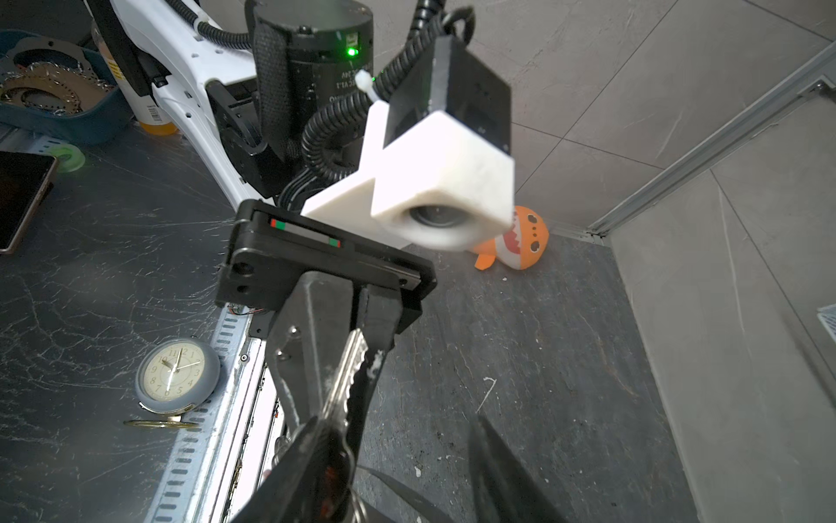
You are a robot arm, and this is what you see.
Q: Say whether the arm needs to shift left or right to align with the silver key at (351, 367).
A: Left
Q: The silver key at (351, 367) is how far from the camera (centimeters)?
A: About 11.0 centimetres
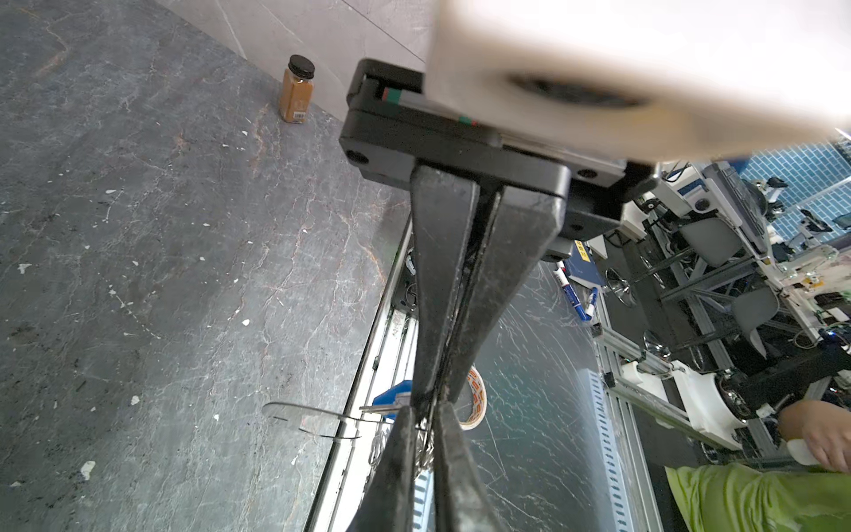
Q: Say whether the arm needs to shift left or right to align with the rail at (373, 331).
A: Left
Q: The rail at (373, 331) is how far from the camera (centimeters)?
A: About 44.4 centimetres
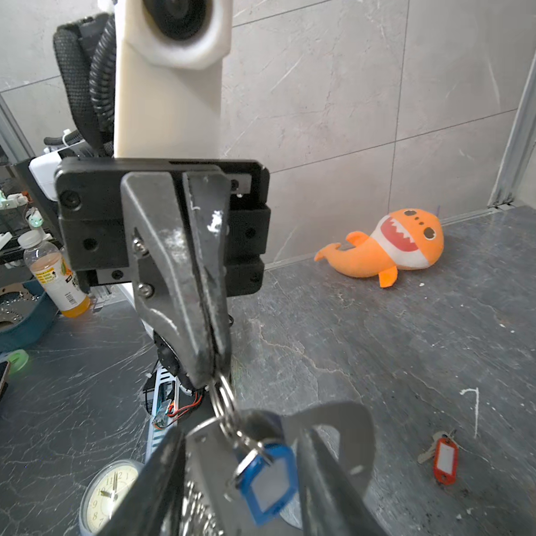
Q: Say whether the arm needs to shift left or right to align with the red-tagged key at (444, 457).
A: Right
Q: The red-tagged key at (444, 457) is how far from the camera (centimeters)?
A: About 35.4 centimetres
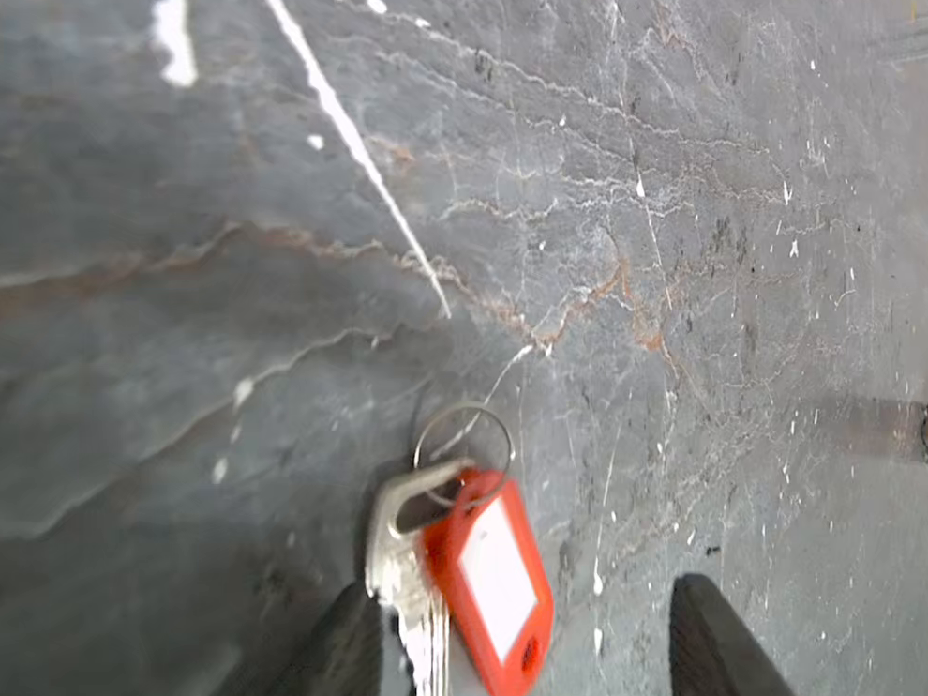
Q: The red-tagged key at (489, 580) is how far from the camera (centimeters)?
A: About 11.3 centimetres
